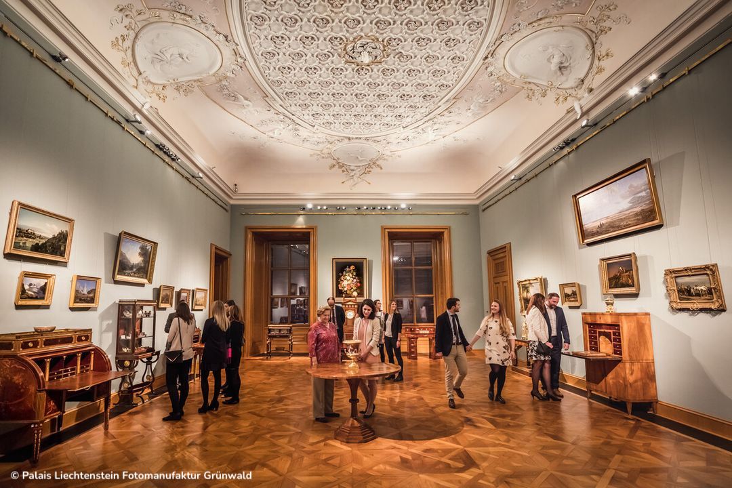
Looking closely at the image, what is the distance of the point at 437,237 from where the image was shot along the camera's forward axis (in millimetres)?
11953

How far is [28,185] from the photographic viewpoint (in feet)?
13.2

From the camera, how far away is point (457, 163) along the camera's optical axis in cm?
1071

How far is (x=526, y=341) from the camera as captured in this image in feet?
24.4

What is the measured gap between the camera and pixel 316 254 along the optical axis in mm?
11125

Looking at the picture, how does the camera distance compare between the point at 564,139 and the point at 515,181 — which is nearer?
the point at 564,139

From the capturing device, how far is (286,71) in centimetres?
639

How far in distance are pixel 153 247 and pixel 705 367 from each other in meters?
7.33

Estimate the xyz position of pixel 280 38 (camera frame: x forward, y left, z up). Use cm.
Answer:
(559, 117, 281)

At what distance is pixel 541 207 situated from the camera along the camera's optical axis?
7633 mm

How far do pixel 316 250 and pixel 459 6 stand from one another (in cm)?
728

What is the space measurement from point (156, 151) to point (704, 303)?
7.65 metres

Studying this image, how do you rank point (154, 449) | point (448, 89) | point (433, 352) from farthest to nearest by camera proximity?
point (433, 352), point (448, 89), point (154, 449)

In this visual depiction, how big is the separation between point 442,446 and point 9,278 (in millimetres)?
4333

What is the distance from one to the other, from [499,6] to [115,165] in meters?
5.41

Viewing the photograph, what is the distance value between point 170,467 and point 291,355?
7639 mm

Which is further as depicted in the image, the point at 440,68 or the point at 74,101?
the point at 440,68

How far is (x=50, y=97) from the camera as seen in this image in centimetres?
437

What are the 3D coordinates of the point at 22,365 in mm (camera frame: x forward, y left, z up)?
(3428, 2872, -1018)

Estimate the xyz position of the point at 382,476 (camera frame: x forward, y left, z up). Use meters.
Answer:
(3.25, -0.13, -1.84)

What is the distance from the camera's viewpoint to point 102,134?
531 centimetres

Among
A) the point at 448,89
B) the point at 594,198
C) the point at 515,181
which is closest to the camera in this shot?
the point at 594,198
